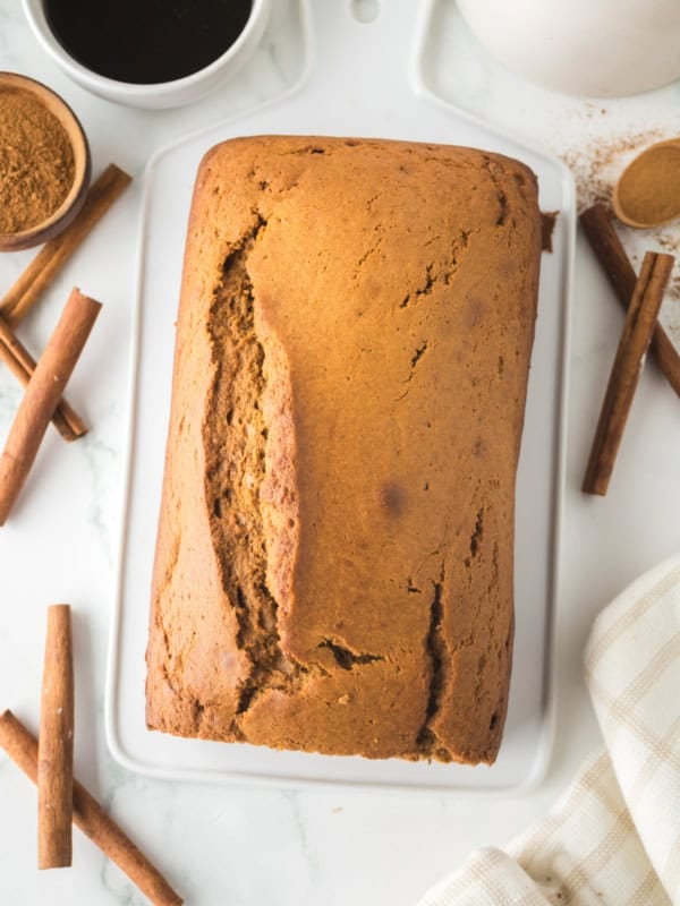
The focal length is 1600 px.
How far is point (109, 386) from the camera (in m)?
0.605
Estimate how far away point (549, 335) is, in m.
0.598
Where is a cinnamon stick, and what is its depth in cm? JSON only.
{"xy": [56, 746], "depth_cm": 58.1}
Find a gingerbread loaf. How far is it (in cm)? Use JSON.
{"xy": [347, 449], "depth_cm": 50.8}
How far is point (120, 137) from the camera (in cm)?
60.9
